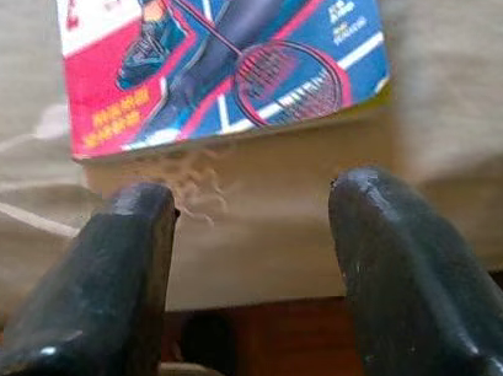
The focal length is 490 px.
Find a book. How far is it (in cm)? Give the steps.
Pixel: (197, 41)
Edges: (63, 51), (379, 17)
Apparent size = sqrt((379 - 63)^2 + (51 - 17)^2) = 318 px
Real size: about 14.8 cm
Depth = focal length * real size / apparent size = 490 * 14.8 / 318 = 22.8 cm
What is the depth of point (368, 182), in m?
0.09
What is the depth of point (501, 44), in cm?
22.6
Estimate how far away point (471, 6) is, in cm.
22.8
